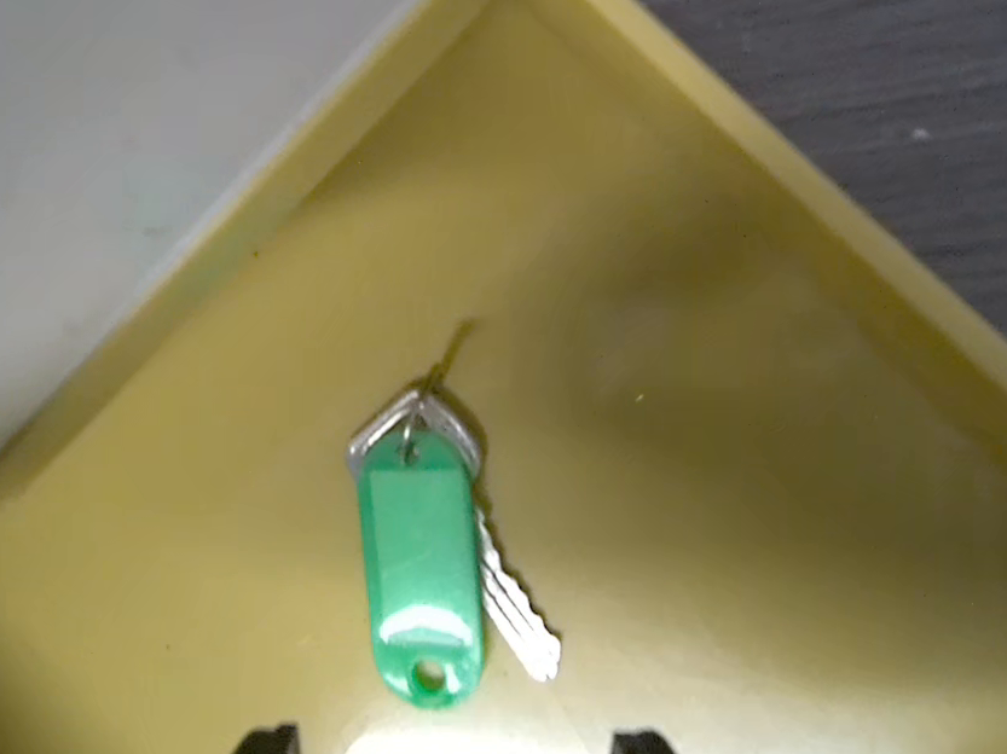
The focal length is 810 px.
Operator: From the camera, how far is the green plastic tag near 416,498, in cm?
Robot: The depth is 14.8 cm.
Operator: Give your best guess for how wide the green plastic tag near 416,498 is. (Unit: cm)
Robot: About 2.1 cm.
